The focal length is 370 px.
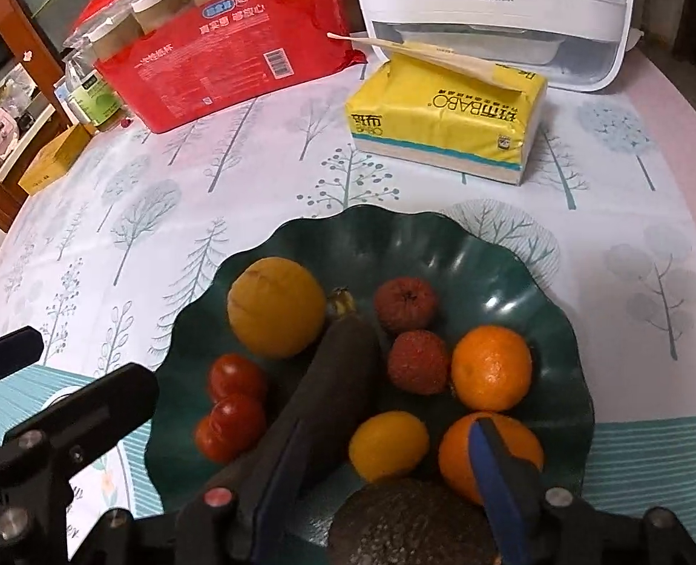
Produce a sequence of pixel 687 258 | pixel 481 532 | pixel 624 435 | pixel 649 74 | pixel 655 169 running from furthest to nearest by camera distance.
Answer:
pixel 649 74
pixel 655 169
pixel 687 258
pixel 624 435
pixel 481 532

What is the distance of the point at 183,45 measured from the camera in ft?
1.013

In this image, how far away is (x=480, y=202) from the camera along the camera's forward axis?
23.5cm

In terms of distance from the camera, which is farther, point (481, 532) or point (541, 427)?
point (541, 427)

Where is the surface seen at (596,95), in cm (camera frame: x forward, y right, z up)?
(27.4, 23.8, 19.9)

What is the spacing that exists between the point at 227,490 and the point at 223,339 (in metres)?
0.149

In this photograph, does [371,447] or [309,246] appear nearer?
[371,447]

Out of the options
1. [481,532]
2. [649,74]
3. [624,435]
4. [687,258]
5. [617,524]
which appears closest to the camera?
[617,524]

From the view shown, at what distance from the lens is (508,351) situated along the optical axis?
0.469ft

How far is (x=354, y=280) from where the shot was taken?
21.7 cm

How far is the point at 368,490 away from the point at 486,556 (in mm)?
52

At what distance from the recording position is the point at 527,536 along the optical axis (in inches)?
2.24

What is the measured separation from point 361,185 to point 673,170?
267mm

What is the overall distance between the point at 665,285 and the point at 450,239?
5.79 inches

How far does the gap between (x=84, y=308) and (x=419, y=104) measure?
34.3 cm

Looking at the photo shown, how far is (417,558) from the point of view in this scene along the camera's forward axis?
9.7 centimetres

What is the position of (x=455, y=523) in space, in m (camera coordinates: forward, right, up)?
(0.104, 0.036, -0.083)

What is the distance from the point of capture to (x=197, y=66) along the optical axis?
337 mm

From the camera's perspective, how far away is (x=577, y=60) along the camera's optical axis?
0.851ft

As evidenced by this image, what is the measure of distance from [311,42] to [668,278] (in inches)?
15.30

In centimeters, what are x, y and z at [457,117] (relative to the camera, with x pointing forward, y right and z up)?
(21.4, 6.7, 10.9)

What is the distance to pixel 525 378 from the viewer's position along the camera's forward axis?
0.458 ft

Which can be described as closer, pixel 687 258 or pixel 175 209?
pixel 687 258
